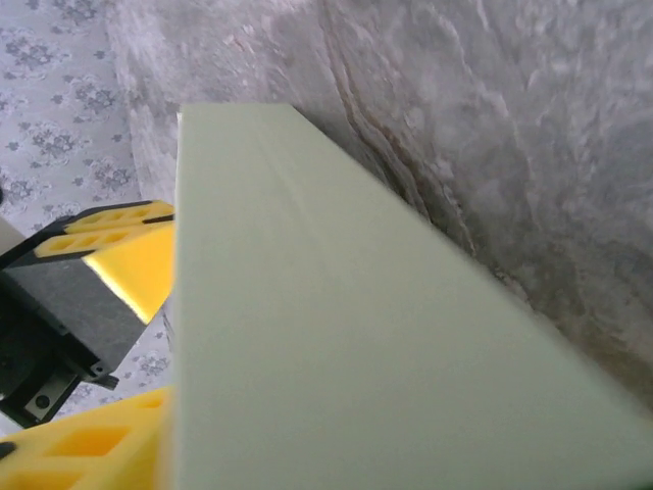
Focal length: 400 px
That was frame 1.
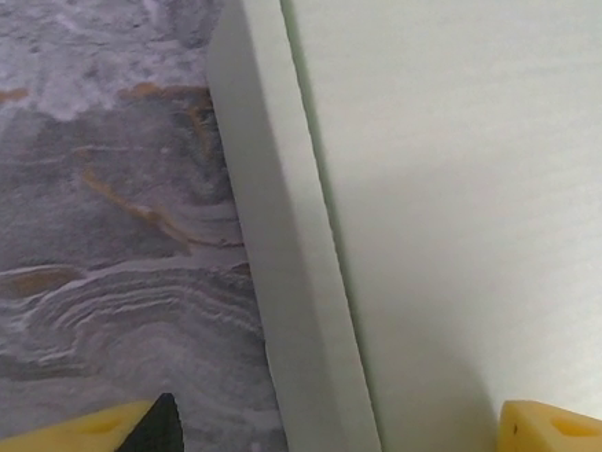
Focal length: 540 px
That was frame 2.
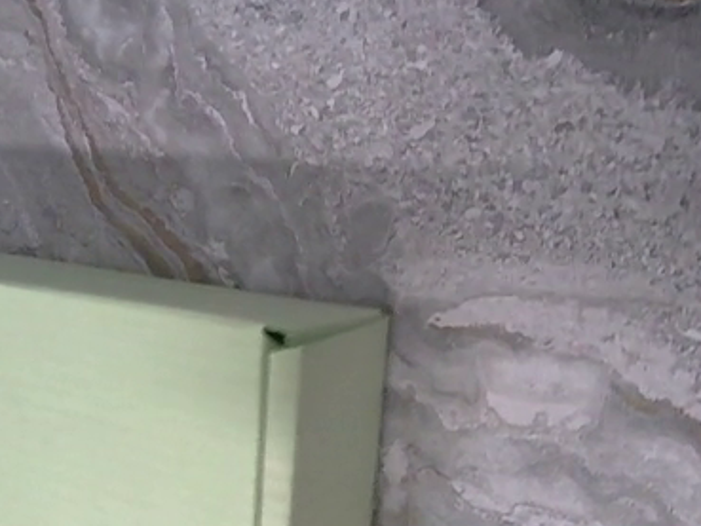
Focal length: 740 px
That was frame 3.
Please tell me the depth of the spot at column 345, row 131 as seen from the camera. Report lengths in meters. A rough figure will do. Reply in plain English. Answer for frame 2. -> Somewhere near 0.09 meters.
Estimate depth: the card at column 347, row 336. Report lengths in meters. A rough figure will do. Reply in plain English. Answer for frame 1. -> Maybe 0.06 meters.
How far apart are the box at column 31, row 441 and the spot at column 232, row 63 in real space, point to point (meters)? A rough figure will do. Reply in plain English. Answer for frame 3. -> Estimated: 0.09 meters.
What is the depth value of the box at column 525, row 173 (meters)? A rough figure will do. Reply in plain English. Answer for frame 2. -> That's 0.10 meters.
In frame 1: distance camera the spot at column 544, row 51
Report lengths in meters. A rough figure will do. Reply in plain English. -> Maybe 0.07 meters.
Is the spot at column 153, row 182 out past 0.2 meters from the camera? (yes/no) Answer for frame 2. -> No
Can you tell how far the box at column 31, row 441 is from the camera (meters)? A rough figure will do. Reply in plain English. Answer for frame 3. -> Roughly 0.15 meters from the viewpoint.
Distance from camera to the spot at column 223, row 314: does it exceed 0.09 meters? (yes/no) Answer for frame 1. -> No
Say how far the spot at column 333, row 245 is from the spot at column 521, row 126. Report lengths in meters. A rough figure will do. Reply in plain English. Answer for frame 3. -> Best guess: 0.05 meters.
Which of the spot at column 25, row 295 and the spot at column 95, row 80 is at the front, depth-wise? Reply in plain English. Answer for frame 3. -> That's the spot at column 25, row 295.
